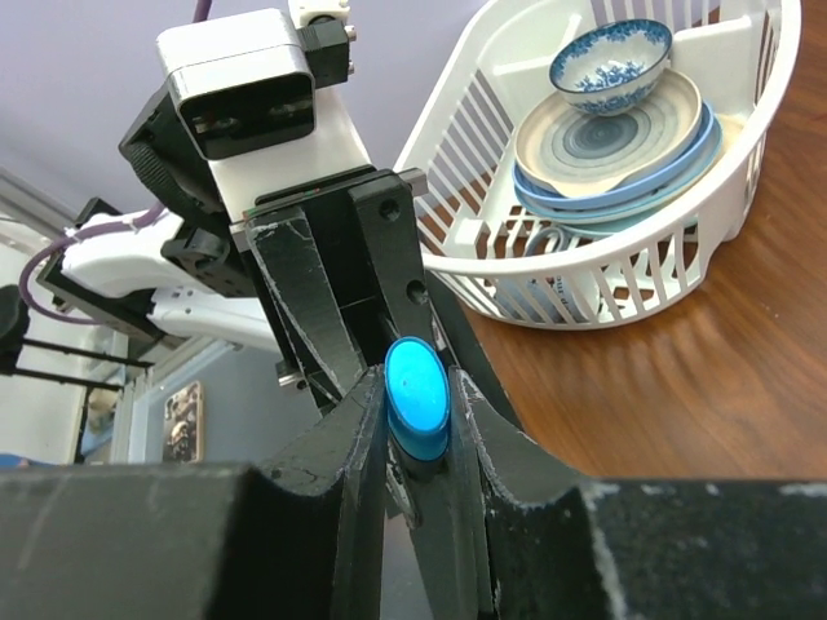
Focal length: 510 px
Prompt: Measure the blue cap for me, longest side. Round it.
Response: 3 centimetres

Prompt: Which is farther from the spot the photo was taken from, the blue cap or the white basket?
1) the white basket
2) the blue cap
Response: 1

